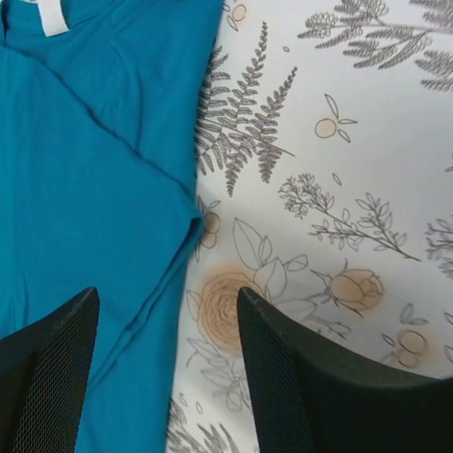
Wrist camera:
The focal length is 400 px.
Looking from the label @ (53, 15) in the image, is the shirt @ (70, 200) up or down? down
Toward which side edge of the image should the label @ (53, 15) be moved to line up with the gripper? right
As seen in the frame, on which horizontal side of the shirt @ (70, 200) are the fingertips? right
